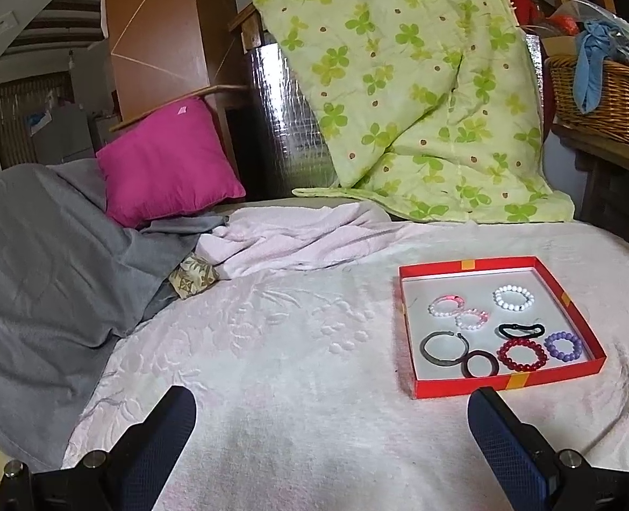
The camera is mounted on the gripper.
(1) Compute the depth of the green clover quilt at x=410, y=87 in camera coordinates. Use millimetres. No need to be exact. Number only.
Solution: 889
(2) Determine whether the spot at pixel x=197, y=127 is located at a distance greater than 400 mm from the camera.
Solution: yes
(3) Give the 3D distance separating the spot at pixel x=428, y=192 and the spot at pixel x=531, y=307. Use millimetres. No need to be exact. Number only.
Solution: 539
